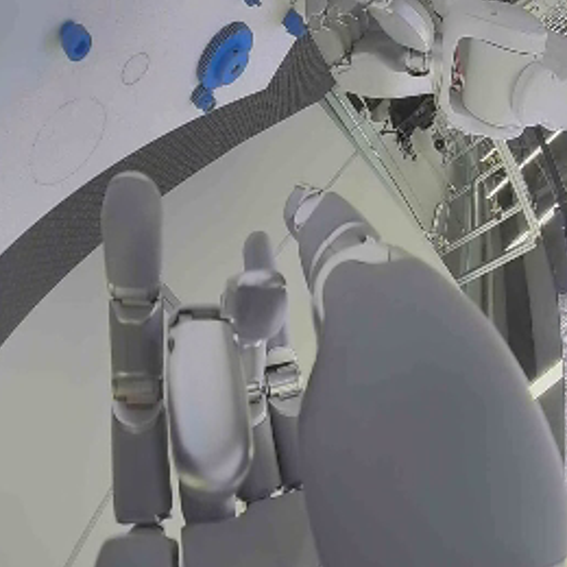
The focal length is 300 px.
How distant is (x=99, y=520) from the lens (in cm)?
90.4

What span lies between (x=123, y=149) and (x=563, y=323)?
82.3cm

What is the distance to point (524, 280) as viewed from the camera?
221.7 centimetres

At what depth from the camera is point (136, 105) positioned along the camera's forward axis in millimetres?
228

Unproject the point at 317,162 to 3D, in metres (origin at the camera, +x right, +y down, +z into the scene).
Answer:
(0.148, -0.453, 1.331)

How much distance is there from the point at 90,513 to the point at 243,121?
1.198 meters

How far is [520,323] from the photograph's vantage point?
6.896 feet

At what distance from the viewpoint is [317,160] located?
4.367 feet

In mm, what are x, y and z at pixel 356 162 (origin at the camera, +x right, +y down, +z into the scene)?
(347, -482, 1377)

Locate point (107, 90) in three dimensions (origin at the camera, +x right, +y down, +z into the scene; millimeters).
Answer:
(-133, -114, 185)

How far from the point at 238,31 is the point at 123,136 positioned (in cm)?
13.0

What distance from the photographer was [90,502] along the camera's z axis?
88.4 centimetres

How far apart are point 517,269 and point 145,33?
3209 millimetres

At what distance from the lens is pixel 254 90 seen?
1.355 ft

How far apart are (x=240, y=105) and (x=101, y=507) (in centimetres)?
121.7

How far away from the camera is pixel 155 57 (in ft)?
0.662

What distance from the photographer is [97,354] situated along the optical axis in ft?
2.750

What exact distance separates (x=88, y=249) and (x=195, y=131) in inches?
7.22
